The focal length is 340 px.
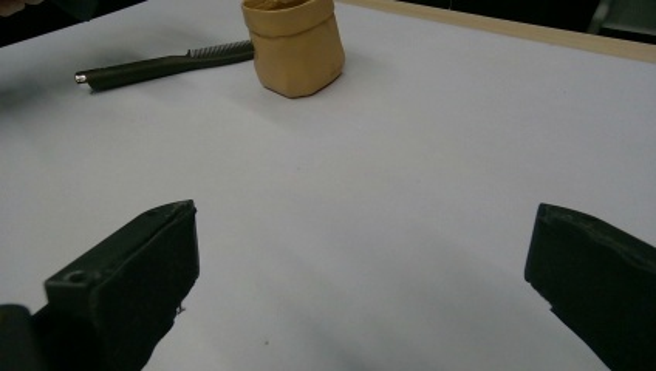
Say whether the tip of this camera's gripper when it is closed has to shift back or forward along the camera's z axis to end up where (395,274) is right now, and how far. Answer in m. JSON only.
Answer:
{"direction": "forward", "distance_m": 0.065}

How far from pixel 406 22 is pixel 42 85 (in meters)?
0.433

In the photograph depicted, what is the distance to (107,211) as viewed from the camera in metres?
0.234

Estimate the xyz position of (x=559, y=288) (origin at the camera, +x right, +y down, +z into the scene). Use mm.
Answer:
(54, 24, 78)

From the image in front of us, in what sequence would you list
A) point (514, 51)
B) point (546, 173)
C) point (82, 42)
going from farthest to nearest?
point (82, 42) > point (514, 51) > point (546, 173)

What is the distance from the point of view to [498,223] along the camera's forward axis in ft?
0.631

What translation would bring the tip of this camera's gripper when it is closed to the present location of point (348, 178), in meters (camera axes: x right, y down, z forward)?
(0.006, -0.011, 0.118)

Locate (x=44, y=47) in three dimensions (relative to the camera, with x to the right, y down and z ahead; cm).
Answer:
(-39.9, -19.5, 47.1)

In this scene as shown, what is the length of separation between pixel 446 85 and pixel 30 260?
1.099 ft

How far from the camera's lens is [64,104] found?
1.146 ft

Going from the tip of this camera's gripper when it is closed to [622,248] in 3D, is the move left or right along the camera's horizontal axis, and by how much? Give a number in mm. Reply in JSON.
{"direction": "right", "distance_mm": 48}

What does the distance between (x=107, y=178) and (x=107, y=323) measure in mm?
242

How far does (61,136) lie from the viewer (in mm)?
307

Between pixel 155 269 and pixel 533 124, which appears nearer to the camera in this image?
pixel 155 269

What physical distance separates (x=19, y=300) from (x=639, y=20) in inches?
70.67

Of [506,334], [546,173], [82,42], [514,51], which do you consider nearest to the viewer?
[506,334]

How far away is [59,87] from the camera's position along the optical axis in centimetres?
37.9

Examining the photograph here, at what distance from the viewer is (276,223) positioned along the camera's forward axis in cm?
21.0

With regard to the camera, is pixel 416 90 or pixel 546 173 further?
pixel 416 90

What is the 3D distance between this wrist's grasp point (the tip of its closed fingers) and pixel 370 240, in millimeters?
87

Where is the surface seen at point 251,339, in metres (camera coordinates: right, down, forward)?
(-0.037, 0.074, 0.161)

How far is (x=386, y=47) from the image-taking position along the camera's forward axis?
0.364 m

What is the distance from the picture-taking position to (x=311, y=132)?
272 millimetres

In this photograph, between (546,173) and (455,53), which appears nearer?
(546,173)

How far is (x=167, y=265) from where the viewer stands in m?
0.074

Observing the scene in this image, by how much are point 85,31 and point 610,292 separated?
25.71 inches
